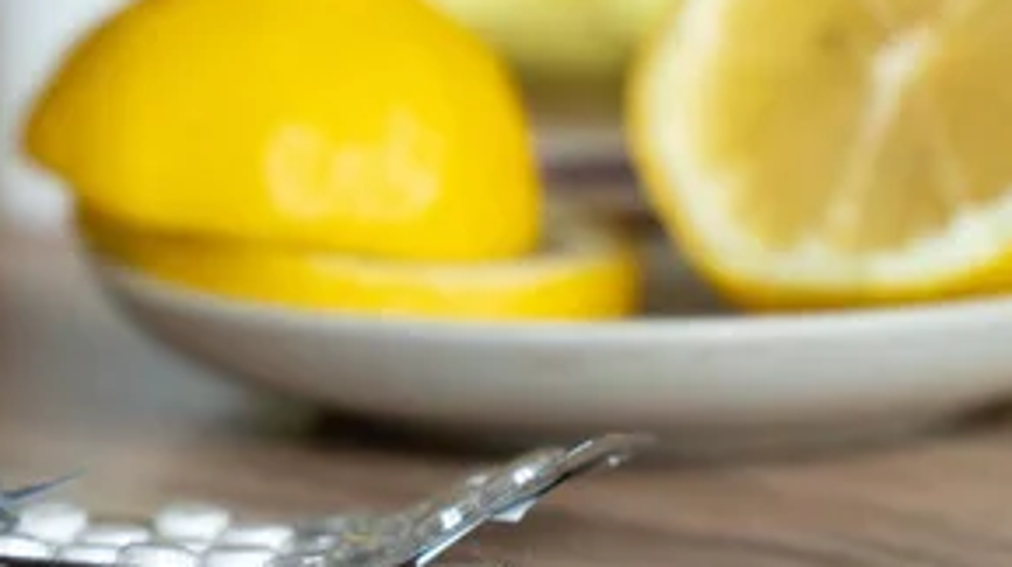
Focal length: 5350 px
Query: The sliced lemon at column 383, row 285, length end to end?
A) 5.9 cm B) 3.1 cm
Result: A)
